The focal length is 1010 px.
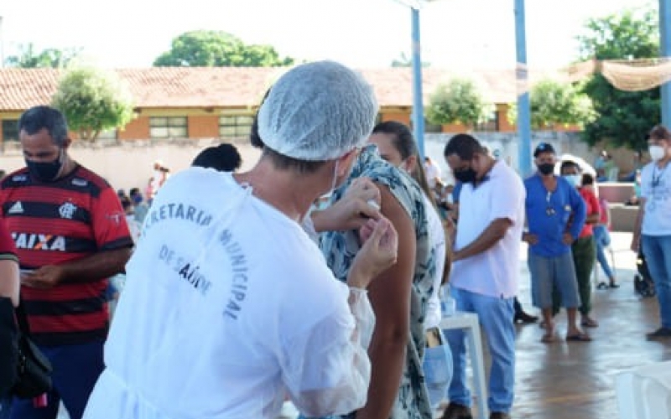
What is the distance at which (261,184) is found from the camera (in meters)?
1.96

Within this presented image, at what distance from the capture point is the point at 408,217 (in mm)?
2617

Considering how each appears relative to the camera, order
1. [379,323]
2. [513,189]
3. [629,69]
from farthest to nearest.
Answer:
[629,69] > [513,189] > [379,323]

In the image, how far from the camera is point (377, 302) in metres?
2.51

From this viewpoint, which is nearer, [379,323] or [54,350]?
[379,323]

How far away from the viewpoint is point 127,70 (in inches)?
1802

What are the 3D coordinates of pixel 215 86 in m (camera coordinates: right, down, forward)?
(-5.37, -5.48, 44.91)

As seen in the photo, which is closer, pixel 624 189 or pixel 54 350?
pixel 54 350

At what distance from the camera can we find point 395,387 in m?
2.54

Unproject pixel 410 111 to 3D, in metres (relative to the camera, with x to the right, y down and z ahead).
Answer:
(3.30, -4.34, 44.31)

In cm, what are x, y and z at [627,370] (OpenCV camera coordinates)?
(45, 25, 156)

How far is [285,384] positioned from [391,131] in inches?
88.2

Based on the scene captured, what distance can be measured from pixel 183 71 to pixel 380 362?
145 feet

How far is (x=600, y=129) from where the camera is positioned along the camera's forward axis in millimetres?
43906

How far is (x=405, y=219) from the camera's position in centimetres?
260

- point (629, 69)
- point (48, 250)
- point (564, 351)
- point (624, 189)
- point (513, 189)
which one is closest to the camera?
point (48, 250)

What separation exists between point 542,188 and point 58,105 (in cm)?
3541

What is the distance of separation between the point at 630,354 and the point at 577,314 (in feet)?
7.65

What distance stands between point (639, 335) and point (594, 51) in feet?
142

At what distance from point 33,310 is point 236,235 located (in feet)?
8.61

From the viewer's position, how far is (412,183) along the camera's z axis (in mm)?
2764

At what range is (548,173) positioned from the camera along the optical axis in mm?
8969

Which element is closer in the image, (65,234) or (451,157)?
(65,234)
